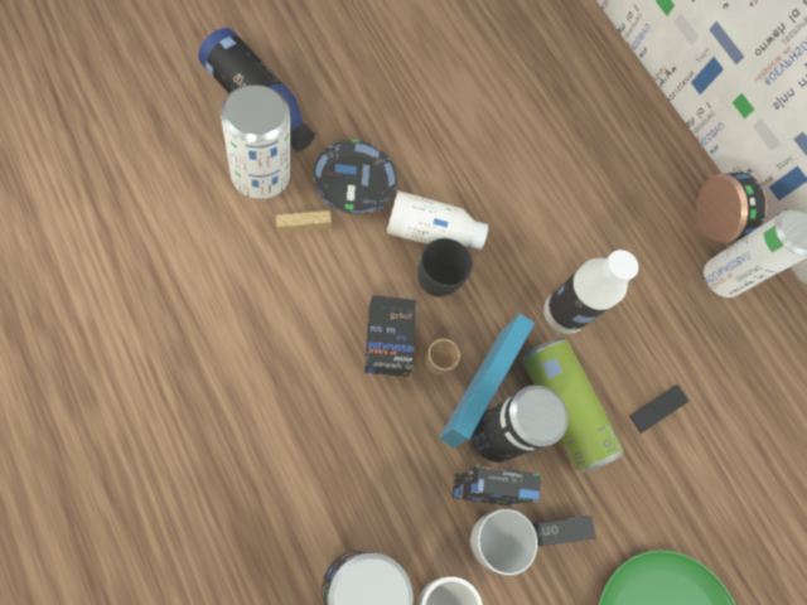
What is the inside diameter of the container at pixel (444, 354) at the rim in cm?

Approximately 3.1 centimetres.

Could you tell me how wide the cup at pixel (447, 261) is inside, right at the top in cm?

Approximately 5.4 centimetres.

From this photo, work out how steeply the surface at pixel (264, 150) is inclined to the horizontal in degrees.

Approximately 90°.

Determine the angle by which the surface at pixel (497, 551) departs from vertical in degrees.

Approximately 90°.

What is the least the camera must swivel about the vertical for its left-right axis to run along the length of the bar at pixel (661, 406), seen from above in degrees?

Approximately 31°.

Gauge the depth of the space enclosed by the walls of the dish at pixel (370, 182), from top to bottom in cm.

Approximately 1.3 centimetres.

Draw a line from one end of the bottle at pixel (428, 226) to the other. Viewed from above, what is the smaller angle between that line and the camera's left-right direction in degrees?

Approximately 12°.

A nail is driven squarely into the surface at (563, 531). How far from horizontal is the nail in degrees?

Approximately 90°.

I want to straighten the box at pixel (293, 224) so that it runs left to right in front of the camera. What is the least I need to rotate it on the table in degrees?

Approximately 11°.

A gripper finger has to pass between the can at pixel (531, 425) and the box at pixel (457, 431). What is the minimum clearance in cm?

Approximately 0.6 centimetres.

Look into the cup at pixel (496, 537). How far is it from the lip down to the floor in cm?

Approximately 4.9 centimetres.

